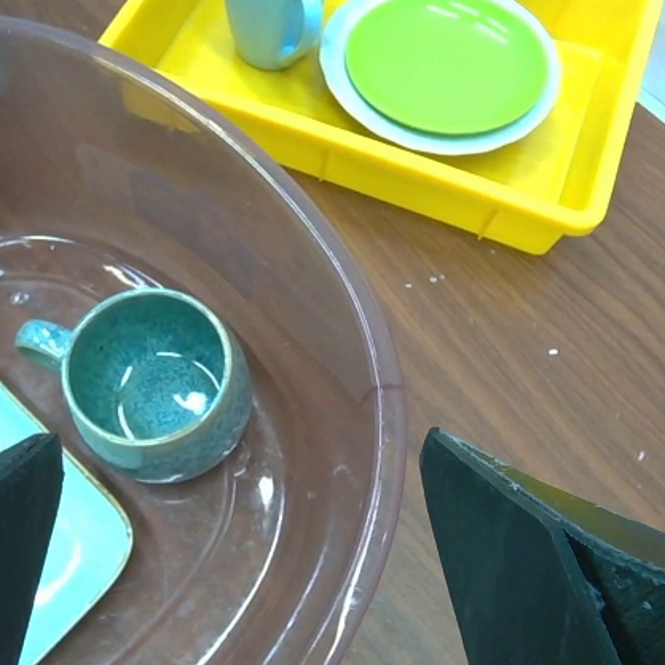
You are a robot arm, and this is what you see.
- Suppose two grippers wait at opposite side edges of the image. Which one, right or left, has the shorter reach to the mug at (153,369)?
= left
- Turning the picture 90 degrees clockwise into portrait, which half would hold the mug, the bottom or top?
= top
